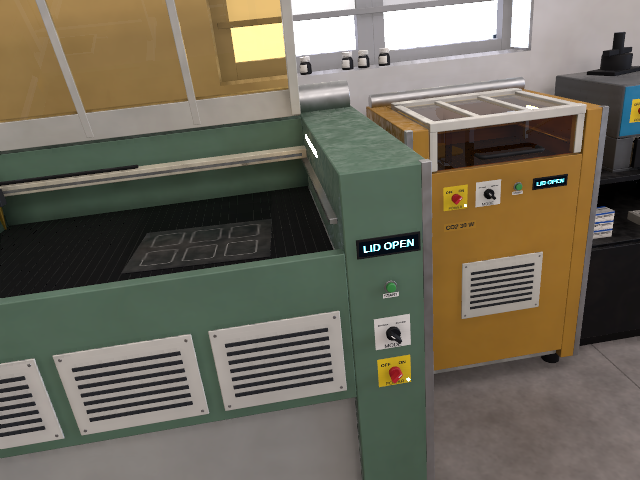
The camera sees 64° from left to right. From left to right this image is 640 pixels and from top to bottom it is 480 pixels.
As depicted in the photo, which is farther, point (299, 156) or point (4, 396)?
point (299, 156)

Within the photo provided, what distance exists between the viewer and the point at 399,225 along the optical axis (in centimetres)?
107.3

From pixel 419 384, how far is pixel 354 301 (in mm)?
296

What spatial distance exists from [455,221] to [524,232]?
0.836 ft

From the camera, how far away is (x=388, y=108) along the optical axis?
6.397 feet

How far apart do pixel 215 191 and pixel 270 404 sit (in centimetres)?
78.1

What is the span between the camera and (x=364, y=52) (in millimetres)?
2138

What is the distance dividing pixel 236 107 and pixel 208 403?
89.2cm

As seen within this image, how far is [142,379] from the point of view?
1.124 m

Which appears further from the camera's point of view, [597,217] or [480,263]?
[597,217]

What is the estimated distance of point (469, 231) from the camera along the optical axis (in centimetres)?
169.1

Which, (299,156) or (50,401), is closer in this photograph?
(50,401)

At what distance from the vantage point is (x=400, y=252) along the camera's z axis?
1.094 m

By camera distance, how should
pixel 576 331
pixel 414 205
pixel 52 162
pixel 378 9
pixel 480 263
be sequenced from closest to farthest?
pixel 414 205, pixel 52 162, pixel 480 263, pixel 576 331, pixel 378 9

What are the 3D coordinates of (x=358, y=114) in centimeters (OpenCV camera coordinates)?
(12.2, -39.6, 160.7)

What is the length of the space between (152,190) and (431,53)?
139.0cm

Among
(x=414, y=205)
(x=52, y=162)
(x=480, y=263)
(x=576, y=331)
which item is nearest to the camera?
(x=414, y=205)

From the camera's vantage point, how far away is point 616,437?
1657mm

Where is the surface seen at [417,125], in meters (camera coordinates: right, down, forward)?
(0.308, -0.362, 1.609)

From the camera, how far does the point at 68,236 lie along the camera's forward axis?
150.6 cm

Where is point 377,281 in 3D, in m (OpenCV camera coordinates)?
(0.126, 0.091, 1.117)

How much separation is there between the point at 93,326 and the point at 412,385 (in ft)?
2.433

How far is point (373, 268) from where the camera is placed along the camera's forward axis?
110.3cm
